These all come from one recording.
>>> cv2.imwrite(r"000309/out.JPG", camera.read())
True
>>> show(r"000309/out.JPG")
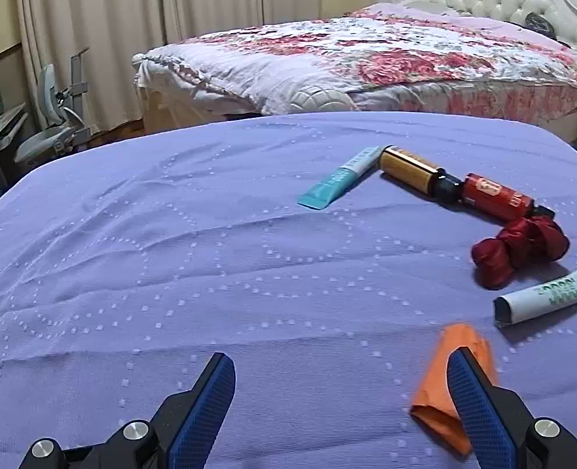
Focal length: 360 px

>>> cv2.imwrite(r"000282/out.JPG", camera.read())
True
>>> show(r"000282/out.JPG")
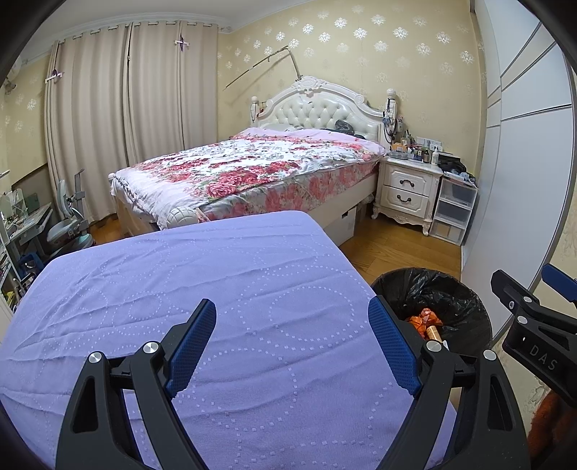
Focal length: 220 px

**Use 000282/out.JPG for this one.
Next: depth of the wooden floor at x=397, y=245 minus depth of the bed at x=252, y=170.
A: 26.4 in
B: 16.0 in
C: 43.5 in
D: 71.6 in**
A: 26.4 in

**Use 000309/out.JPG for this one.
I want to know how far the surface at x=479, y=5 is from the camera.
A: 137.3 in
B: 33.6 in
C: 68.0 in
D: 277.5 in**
C: 68.0 in

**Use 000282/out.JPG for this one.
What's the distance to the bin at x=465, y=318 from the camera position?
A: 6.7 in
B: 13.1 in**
B: 13.1 in

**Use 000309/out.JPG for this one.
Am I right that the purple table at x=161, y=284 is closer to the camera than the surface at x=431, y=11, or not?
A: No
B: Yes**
B: Yes

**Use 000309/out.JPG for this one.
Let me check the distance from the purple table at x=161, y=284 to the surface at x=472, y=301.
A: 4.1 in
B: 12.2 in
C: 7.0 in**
C: 7.0 in

